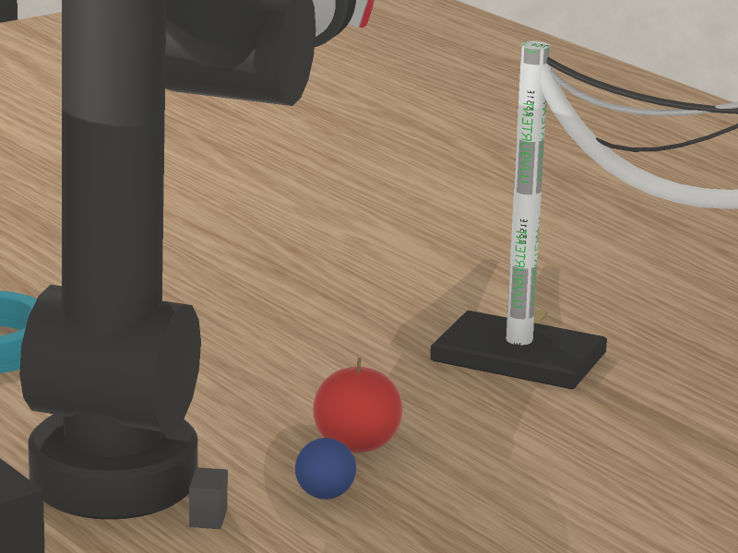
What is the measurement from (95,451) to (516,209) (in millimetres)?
376

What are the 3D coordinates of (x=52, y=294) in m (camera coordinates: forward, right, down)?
(1.543, -0.203, 0.012)

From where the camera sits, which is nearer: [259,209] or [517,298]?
[517,298]

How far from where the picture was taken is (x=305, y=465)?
1.555 metres

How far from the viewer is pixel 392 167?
2.163m

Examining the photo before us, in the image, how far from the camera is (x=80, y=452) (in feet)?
5.086

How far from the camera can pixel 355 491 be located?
158.5cm

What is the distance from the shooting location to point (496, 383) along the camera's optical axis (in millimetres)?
1745

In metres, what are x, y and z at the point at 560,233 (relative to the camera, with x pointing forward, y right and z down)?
(2.023, 0.161, -0.036)

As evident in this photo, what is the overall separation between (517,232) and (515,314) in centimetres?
6.4

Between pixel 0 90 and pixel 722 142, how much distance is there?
27.32 inches

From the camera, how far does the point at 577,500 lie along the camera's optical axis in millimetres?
1582

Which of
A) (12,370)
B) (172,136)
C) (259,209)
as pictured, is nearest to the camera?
(12,370)

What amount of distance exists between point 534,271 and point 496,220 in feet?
0.971

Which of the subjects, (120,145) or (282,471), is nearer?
(120,145)

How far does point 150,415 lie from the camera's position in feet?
4.970

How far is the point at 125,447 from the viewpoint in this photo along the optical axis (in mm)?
1545

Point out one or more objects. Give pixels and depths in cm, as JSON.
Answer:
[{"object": "ball", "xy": [325, 468], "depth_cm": 155.1}]
